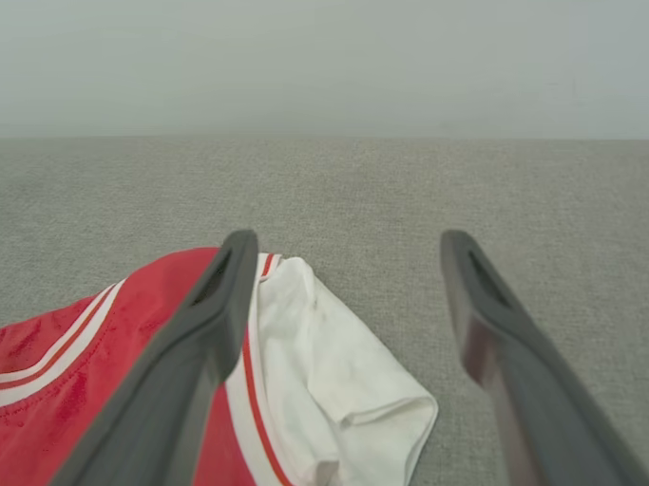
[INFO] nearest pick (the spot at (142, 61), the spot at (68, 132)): spot at (142, 61)
